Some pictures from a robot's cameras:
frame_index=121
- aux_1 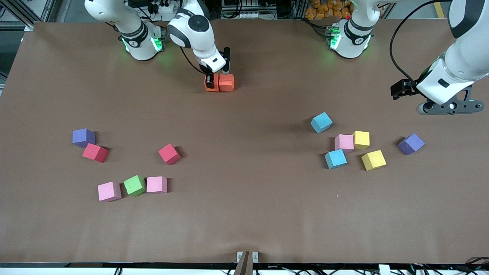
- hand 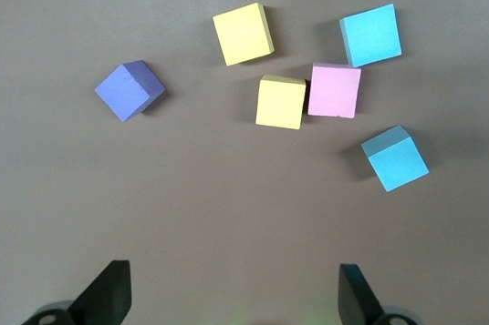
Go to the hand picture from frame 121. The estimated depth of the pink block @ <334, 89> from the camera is 453 millimeters.
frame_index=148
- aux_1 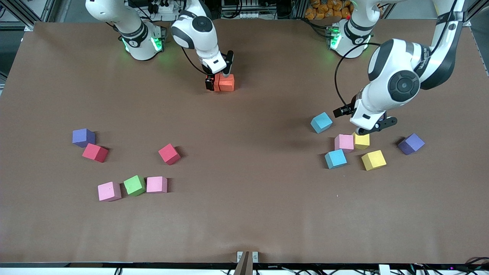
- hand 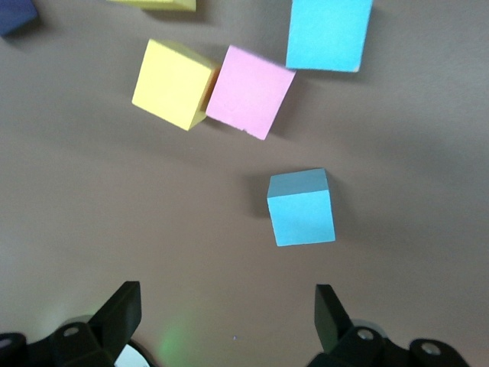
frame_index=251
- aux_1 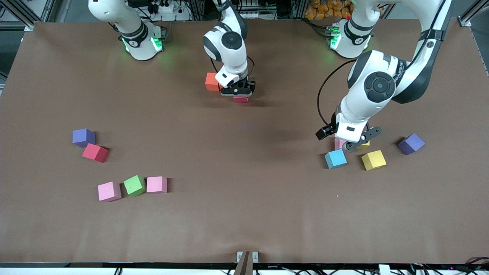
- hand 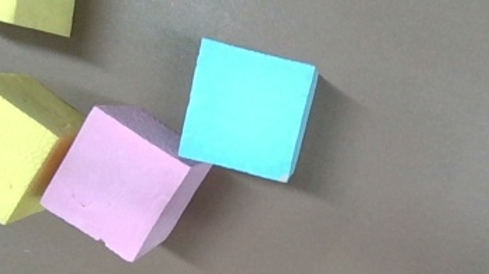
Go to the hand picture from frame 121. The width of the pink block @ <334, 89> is 60 millimeters.
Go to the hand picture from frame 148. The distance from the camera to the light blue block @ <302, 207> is 296 millimeters.
